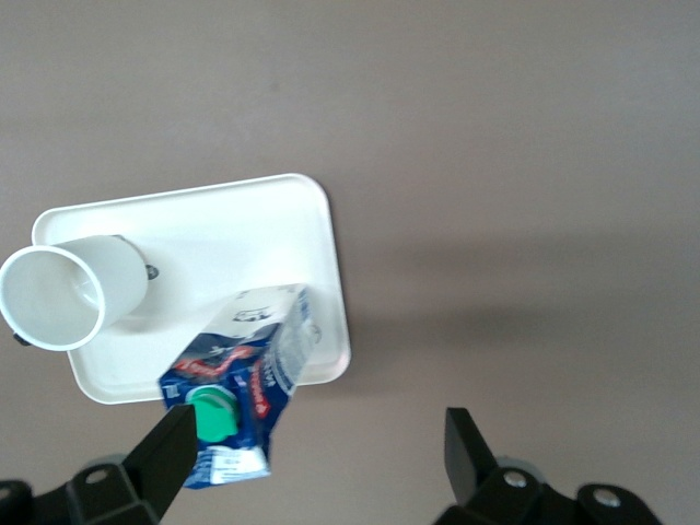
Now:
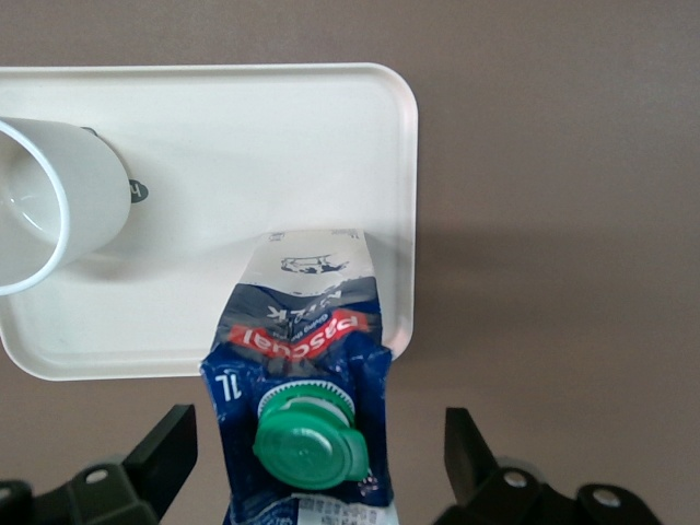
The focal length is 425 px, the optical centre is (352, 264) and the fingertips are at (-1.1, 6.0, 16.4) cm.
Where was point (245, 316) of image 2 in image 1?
[194, 353]
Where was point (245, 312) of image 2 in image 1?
[195, 351]
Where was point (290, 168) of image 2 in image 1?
[248, 247]
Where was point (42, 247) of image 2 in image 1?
[94, 316]
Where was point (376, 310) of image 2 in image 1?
[263, 344]
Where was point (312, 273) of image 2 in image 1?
[251, 321]
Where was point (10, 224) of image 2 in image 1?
[76, 302]
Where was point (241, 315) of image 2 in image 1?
[192, 353]
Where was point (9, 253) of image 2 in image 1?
[75, 322]
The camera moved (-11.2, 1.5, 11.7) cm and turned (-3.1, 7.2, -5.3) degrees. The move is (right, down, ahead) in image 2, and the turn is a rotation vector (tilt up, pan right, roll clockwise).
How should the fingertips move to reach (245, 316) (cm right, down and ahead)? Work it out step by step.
In image 1: (194, 353)
Lens distortion: small
Corrected for the turn = (194, 353) rotated by (3.1, -7.2, 5.3) degrees = (125, 316)
Disparity in x = 125 - 245 = -120 px
Pixels from centre = 125 - 352 = -227 px
Depth = (focal length * move right - pixels from centre * move ahead) / disparity = (425 * (-11.2) - (-227) * 11.7) / (-120) = (-4760 - (-2655.9)) / (-120) = -2104.1 / (-120) = 17.5 cm
Right of the camera = (x - centre x) * depth / focal length = (245 - 352) * 17.5 / 425 = -4.4 cm
Down from the camera = (y - centre y) * depth / focal length = (316 - 264) * 17.5 / 425 = 2.1 cm
Offset = (right, down, depth) - fingertips = (-4.4, 2.1, 17.5) - (-1.1, 6.0, 16.4) = (-3.3, -3.9, 1.1) cm
Would closing now pinch that exact spot? no
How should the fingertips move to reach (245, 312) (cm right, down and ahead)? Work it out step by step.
In image 1: (195, 351)
Lens distortion: small
Corrected for the turn = (195, 351) rotated by (3.1, -7.2, 5.3) degrees = (126, 314)
Disparity in x = 126 - 245 = -119 px
Pixels from centre = 126 - 352 = -226 px
Depth = (focal length * move right - pixels from centre * move ahead) / disparity = (425 * (-11.2) - (-226) * 11.7) / (-119) = (-4760 - (-2644.2)) / (-119) = -2115.8 / (-119) = 17.8 cm
Right of the camera = (x - centre x) * depth / focal length = (245 - 352) * 17.8 / 425 = -4.5 cm
Down from the camera = (y - centre y) * depth / focal length = (312 - 264) * 17.8 / 425 = 2.0 cm
Offset = (right, down, depth) - fingertips = (-4.5, 2.0, 17.8) - (-1.1, 6.0, 16.4) = (-3.4, -4.0, 1.4) cm
Would closing now pinch that exact spot? no
